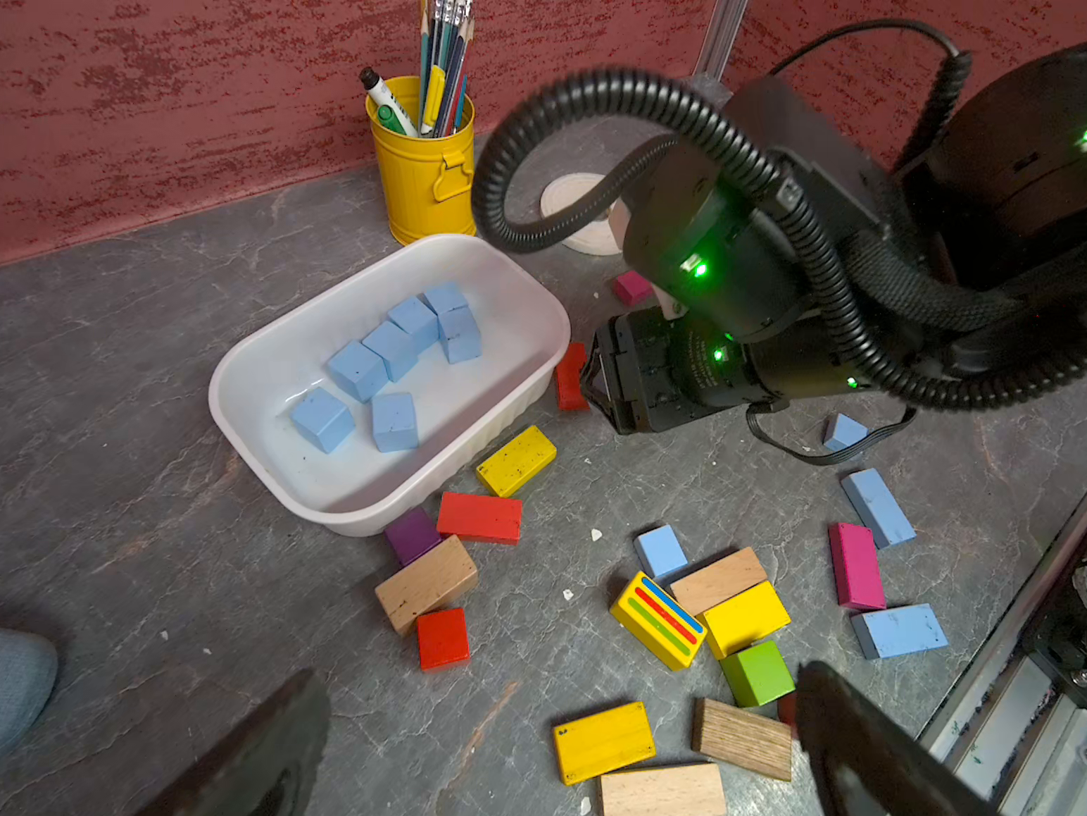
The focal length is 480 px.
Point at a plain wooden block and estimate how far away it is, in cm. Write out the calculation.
Pixel: (677, 794)
Edge pixels: (600, 802), (722, 787)
Size in pixels = √((722 - 600)² + (802 - 787)²) = 123 px
Actual size ≈ 7.5 cm
Depth = focal length × actual size / size in pixels = 480 × 7.5 / 123 = 29.3 cm
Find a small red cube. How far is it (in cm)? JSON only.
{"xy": [443, 635], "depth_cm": 29.5}
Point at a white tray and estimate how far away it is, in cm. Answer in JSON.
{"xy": [353, 488], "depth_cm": 35.9}
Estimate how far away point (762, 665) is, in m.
0.31
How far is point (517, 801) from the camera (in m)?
0.28
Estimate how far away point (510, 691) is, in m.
0.31
